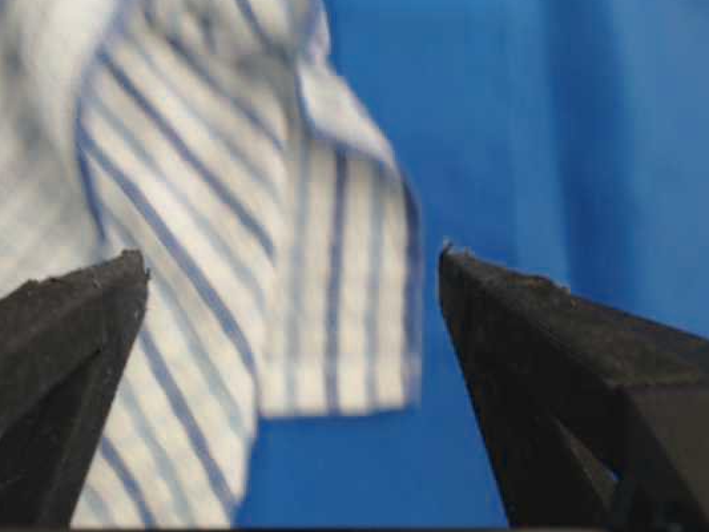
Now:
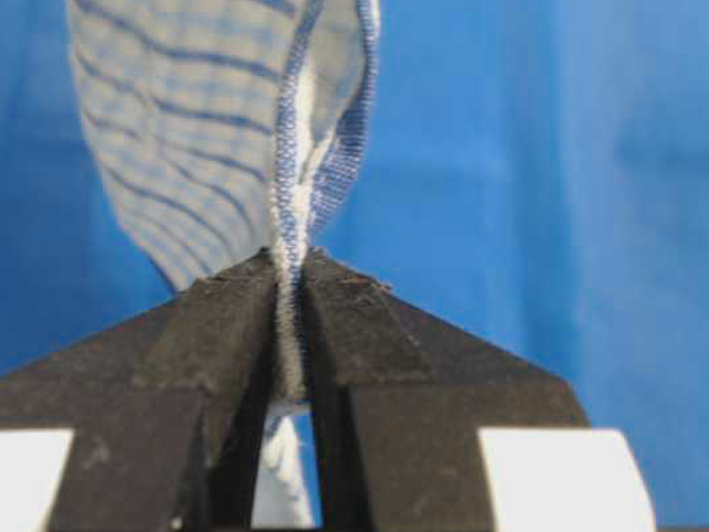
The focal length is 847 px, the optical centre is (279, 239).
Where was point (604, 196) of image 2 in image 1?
[661, 24]
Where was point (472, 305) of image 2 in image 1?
[489, 171]
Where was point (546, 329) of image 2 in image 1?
[587, 200]
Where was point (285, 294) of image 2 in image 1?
moved
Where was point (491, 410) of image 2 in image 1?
on the gripper
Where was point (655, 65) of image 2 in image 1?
out of view
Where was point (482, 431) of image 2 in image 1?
on the gripper
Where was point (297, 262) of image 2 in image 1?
moved
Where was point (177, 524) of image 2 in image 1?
on the gripper
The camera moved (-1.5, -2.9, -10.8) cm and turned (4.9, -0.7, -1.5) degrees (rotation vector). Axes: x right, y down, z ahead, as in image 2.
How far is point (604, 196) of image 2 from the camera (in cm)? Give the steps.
In image 1: (661, 24)
Lens distortion: small
With the camera's turn undone = (661, 24) rotated by (-4.9, 0.7, 1.5) degrees = (671, 109)
Shift in y = 109 - 196 = -87 px
Pixels from centre = 109 - 239 = -130 px
Depth = (focal length * move down - pixels from centre * move ahead) / shift = (847 * (-2.9) - (-130) * (-10.8)) / (-87) = (-2456.3 - 1404) / (-87) = -3860.3 / (-87) = 44.4 cm
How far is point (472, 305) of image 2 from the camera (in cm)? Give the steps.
In image 1: (489, 171)
Lens distortion: small
With the camera's turn undone = (489, 171) rotated by (-4.9, 0.7, 1.5) degrees = (500, 249)
Shift in y = 249 - 305 = -56 px
Pixels from centre = 249 - 239 = 10 px
Depth = (focal length * move down - pixels from centre * move ahead) / shift = (847 * (-2.9) - 10 * (-10.8)) / (-56) = (-2456.3 - (-108)) / (-56) = -2348.3 / (-56) = 41.9 cm
